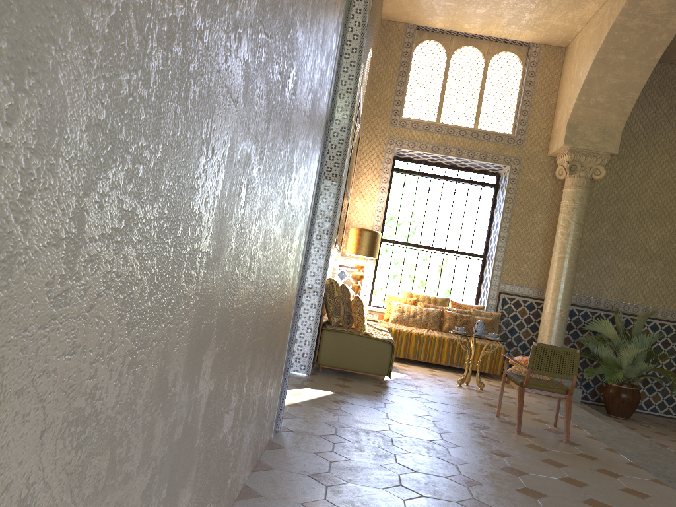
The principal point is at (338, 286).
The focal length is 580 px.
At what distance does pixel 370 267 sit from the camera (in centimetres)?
1423

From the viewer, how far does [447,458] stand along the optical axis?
586 cm

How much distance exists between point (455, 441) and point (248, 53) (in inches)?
211

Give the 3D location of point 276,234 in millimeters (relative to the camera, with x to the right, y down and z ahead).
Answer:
(-395, -334, 3739)

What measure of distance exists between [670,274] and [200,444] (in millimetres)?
14232

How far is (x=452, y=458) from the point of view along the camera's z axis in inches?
232

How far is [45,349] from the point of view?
3.74ft

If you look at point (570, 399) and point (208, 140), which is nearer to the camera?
point (208, 140)

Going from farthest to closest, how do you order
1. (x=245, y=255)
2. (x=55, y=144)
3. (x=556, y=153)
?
(x=556, y=153), (x=245, y=255), (x=55, y=144)

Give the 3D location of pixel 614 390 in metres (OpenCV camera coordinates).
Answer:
(5.95, 2.24, 12.57)

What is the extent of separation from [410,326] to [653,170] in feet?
22.7

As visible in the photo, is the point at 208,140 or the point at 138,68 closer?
the point at 138,68

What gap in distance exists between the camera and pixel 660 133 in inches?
549

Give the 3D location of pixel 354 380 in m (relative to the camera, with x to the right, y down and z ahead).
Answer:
(0.28, 1.55, 9.57)

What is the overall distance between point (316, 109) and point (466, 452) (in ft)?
12.6

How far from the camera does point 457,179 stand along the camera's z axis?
15.1 meters

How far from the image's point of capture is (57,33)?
1002 mm

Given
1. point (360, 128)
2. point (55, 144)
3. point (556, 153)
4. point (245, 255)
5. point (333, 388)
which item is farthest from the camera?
point (556, 153)

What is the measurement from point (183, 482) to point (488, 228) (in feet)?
44.7

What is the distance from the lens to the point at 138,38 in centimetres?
131

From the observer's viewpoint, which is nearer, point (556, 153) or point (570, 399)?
point (570, 399)

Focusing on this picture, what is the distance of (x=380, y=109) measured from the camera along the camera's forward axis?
14.2 meters

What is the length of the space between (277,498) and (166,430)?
228 cm
